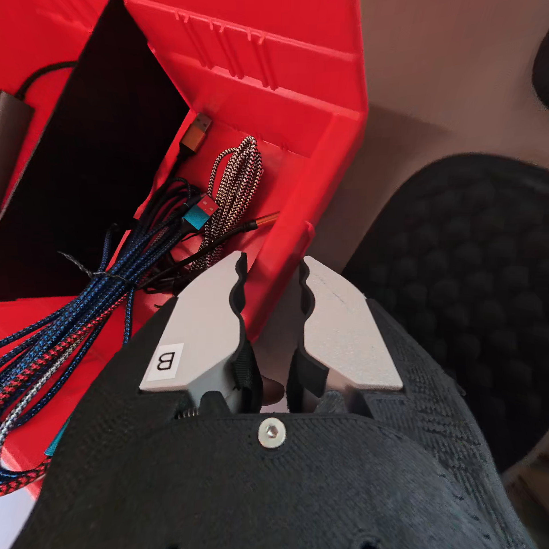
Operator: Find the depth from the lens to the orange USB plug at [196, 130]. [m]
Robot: 0.184
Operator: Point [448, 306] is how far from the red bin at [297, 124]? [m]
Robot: 0.138
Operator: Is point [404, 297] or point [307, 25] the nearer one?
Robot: point [307, 25]
